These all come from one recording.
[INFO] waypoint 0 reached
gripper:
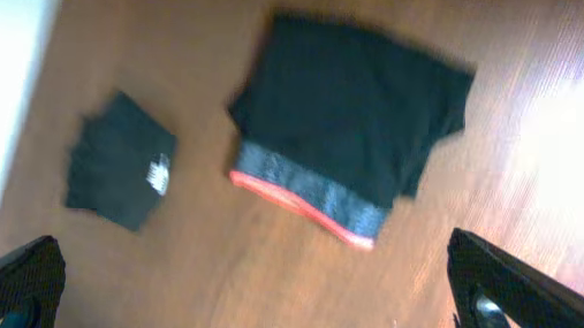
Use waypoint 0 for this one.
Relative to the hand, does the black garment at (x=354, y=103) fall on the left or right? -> Right
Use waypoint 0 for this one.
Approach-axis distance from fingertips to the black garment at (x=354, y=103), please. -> 295 mm
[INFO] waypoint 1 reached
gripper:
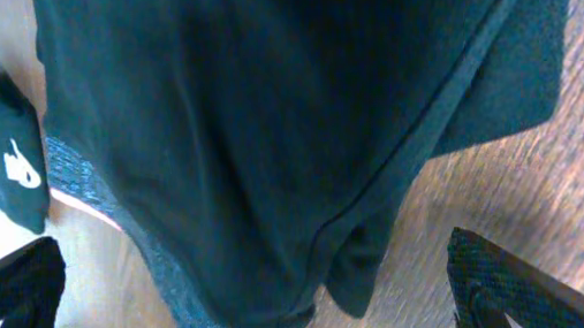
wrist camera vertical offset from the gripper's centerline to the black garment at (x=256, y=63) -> Up: 40 mm
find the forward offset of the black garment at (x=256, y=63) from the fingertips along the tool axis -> 38 mm
